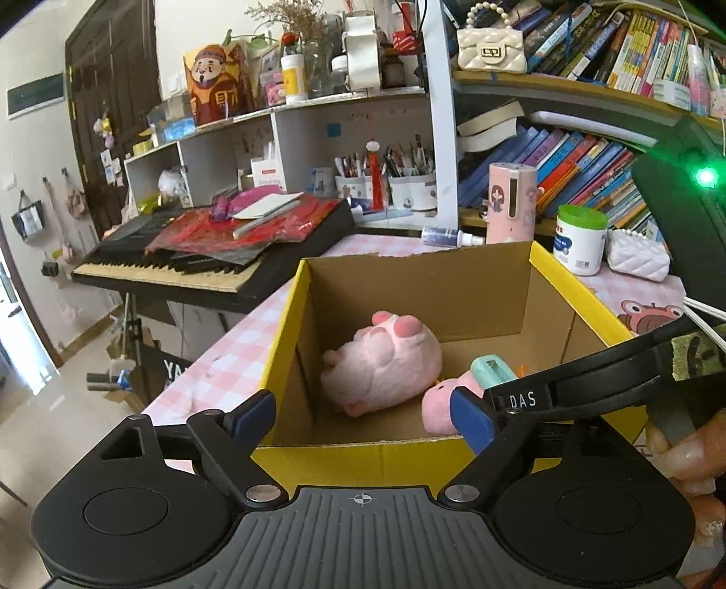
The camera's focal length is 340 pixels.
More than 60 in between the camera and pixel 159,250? nope
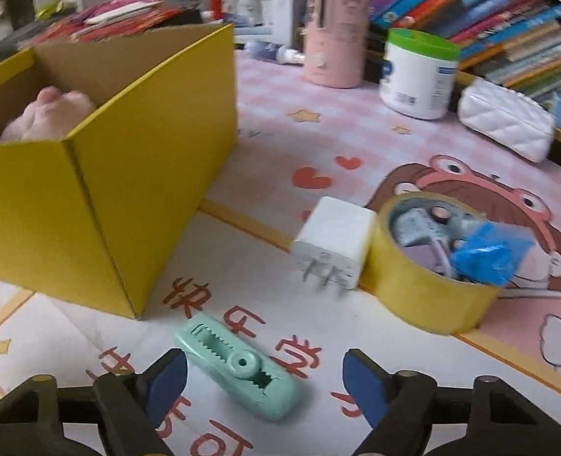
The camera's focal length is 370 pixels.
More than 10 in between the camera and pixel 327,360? nope
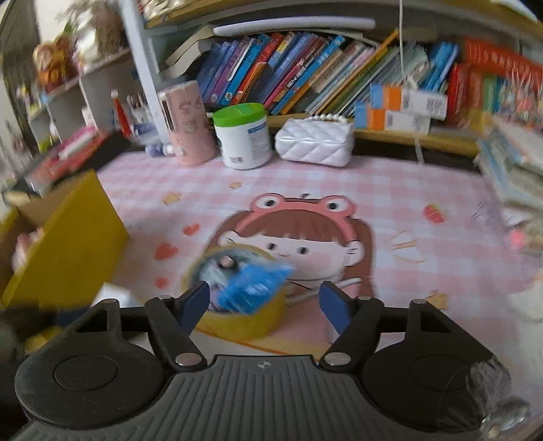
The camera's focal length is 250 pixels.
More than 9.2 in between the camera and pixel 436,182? yep
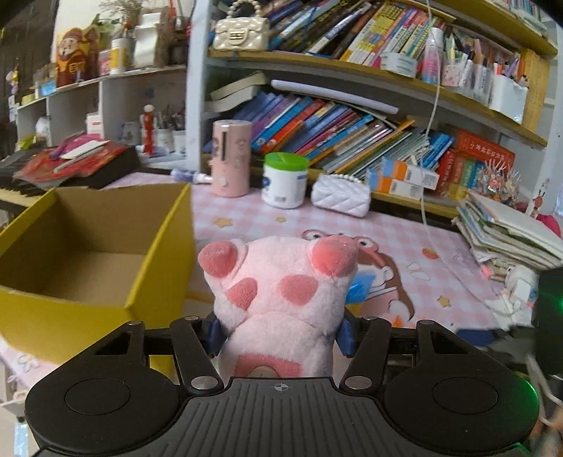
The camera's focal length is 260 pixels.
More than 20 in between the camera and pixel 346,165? yep
